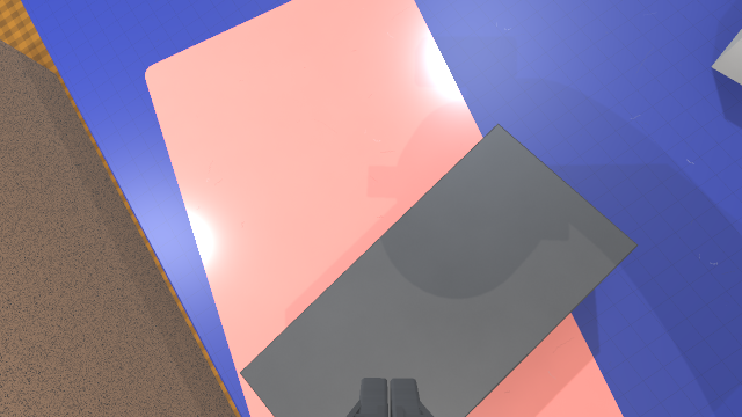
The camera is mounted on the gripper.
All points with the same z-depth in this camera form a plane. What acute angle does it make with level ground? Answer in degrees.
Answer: 15
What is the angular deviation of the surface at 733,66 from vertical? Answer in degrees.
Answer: 0
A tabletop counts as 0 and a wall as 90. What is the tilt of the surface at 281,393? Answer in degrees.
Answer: 0
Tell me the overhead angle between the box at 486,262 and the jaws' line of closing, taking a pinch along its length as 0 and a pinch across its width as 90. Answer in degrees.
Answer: 44
